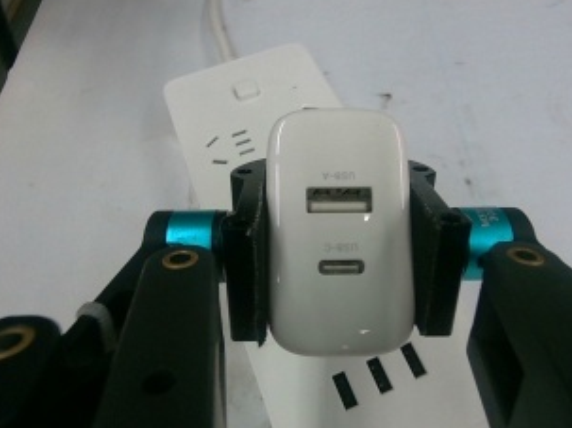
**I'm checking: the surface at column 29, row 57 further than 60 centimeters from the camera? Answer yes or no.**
no

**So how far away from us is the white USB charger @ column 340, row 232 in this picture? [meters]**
Estimated at 0.096 meters.

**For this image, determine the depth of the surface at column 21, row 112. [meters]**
It's 0.275 meters away.

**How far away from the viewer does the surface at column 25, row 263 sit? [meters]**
It's about 0.220 meters away.

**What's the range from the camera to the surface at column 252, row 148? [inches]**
I'd estimate 8.2 inches.

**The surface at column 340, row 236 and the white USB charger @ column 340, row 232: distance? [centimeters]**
Just about 0.1 centimeters.

